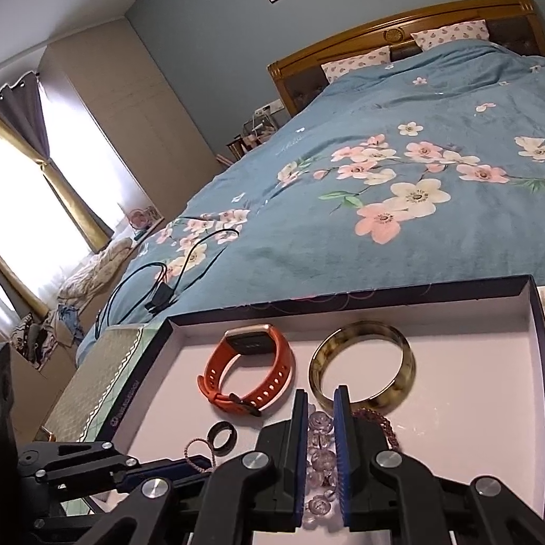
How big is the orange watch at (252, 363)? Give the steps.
Actual span ≈ 6.5 cm
Edges: (222, 410), (275, 328)
Span in pixels = √((275 - 222)² + (410 - 328)²) = 98 px
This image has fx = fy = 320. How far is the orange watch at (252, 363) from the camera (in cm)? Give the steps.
Distance = focal length × actual span / span in pixels = 320 × 6.5 / 98 = 21.2 cm
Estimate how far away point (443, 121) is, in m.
0.65
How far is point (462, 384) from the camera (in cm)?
15.5
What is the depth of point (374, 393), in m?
0.18
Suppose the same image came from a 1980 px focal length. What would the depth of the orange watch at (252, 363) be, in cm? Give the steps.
Distance = focal length × actual span / span in pixels = 1980 × 6.5 / 98 = 131.3 cm
